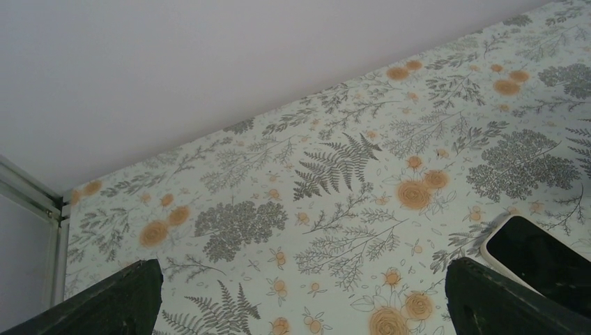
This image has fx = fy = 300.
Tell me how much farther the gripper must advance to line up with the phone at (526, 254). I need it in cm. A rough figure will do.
19 centimetres.

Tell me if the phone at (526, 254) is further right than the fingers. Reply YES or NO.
YES.

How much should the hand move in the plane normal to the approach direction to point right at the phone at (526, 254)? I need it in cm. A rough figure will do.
25 centimetres right, 16 centimetres down.

